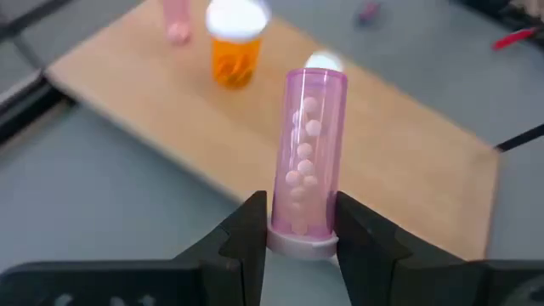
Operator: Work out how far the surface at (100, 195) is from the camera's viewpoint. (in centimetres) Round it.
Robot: 24 centimetres.
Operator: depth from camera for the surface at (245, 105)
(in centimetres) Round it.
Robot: 25 centimetres.
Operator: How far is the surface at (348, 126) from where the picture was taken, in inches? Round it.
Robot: 10 inches.
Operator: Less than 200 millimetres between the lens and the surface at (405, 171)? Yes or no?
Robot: No.
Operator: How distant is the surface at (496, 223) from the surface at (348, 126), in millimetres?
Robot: 215 millimetres.
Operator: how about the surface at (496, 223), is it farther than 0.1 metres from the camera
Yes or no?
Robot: Yes.
